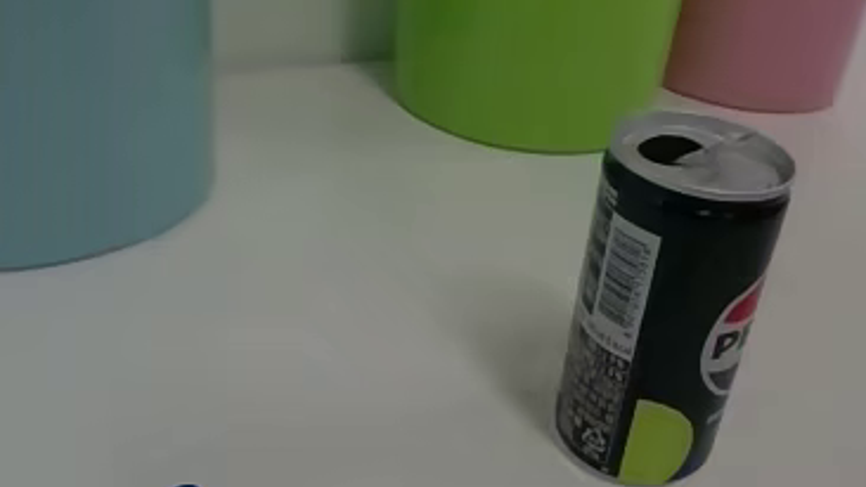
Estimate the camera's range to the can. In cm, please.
24.4 cm.
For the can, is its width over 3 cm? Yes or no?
Yes.
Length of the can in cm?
11.4 cm.
